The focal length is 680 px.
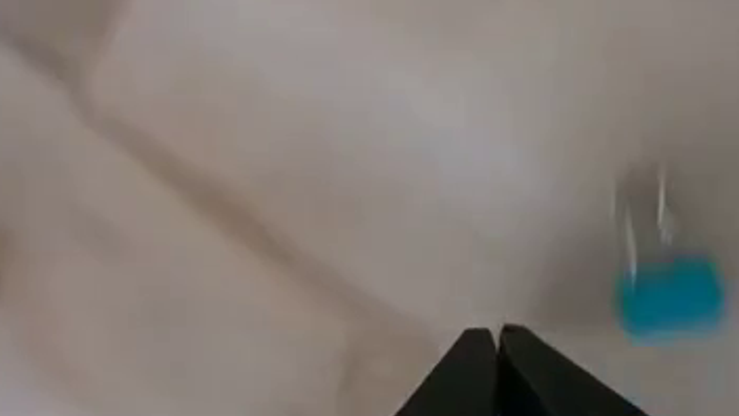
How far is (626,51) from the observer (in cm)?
10.8

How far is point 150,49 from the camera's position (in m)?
0.139

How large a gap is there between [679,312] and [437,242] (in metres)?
0.042

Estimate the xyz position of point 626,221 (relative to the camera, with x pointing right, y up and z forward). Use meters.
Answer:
(0.043, -0.002, 0.109)

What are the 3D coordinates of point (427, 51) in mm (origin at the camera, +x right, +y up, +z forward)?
(10, 27, 120)

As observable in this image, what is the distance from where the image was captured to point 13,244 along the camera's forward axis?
15.3 cm

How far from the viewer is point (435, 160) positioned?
120 millimetres

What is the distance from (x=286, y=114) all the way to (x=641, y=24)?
6.4cm

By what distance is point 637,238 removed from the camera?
0.108 m

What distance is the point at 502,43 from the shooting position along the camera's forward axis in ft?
0.378

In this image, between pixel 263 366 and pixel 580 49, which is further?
pixel 263 366

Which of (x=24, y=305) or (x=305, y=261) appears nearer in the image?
(x=305, y=261)

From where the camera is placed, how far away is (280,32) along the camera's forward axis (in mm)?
130

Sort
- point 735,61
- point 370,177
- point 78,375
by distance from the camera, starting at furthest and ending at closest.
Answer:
1. point 78,375
2. point 370,177
3. point 735,61

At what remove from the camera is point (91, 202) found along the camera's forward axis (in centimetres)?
14.6

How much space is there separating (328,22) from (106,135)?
5.2 cm

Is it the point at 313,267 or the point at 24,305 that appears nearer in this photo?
the point at 313,267

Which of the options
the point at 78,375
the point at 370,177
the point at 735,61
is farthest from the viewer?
the point at 78,375

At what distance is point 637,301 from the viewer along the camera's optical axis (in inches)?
4.27

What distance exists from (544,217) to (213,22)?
7.3cm

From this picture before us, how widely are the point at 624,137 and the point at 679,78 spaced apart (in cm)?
1.2

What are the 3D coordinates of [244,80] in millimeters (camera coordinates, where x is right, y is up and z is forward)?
(-23, 24, 133)

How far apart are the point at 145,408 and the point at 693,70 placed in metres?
0.123
